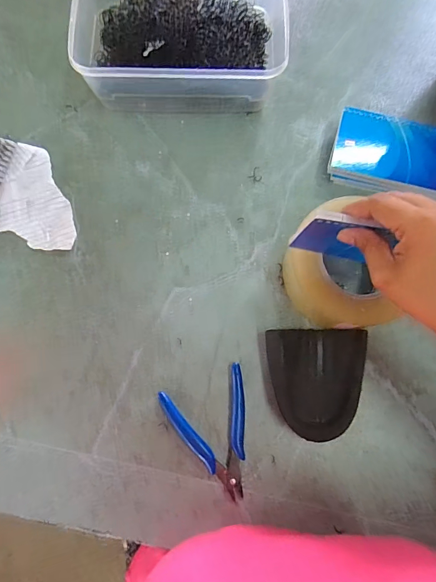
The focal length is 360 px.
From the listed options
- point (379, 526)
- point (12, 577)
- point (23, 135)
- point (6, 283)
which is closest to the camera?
point (379, 526)

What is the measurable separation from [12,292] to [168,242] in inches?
6.91

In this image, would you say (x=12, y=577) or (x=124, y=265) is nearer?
(x=124, y=265)

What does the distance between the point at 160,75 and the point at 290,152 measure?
0.172 metres

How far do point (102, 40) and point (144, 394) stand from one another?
0.416 metres

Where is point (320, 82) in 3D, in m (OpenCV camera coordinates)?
(0.133, -0.269, 0.467)

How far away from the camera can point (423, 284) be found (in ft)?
0.760

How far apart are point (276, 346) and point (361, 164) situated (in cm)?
22.8

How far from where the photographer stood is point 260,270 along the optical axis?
1.302ft

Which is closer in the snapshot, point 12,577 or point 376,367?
point 376,367

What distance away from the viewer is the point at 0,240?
40.0 cm

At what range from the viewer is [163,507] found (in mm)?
346

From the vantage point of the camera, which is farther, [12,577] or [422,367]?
[12,577]

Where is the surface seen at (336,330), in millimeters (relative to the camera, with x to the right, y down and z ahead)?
(119, 40, 361)

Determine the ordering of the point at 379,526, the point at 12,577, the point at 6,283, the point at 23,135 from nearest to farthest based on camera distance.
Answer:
the point at 379,526
the point at 6,283
the point at 23,135
the point at 12,577

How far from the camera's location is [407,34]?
49.4 centimetres

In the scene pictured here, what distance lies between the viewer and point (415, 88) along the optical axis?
463 millimetres

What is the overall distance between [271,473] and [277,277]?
0.200 meters

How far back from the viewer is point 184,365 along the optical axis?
37.5 centimetres

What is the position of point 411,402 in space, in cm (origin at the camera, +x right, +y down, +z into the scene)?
(20.0, 11.5, 36.9)

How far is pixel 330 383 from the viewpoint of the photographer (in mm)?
354

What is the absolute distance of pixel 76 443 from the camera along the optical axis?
0.355 metres

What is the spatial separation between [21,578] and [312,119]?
4.616 feet
